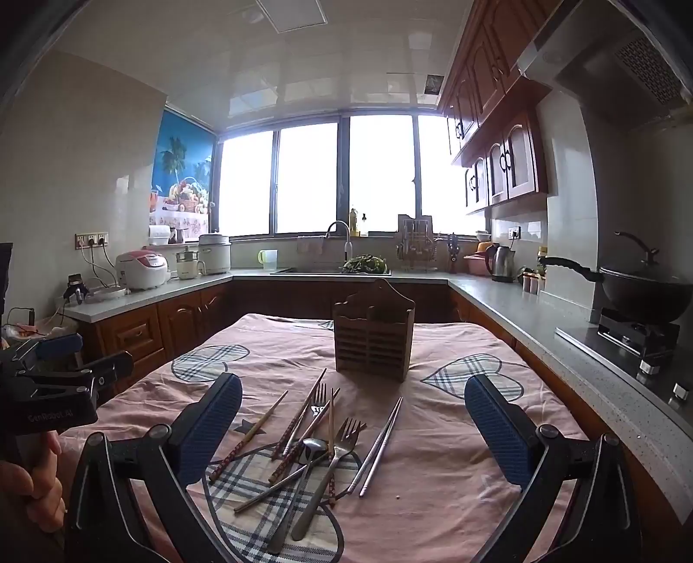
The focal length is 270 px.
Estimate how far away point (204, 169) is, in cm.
216.0
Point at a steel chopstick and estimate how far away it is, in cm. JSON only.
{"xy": [374, 448], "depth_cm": 30.5}
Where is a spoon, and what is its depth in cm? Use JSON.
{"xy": [314, 446], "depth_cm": 30.3}
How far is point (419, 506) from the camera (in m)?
0.208
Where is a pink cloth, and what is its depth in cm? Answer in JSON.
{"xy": [438, 495], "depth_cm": 21.9}
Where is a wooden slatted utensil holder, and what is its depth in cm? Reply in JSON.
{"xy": [374, 323], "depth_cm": 49.2}
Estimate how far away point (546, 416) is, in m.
0.311
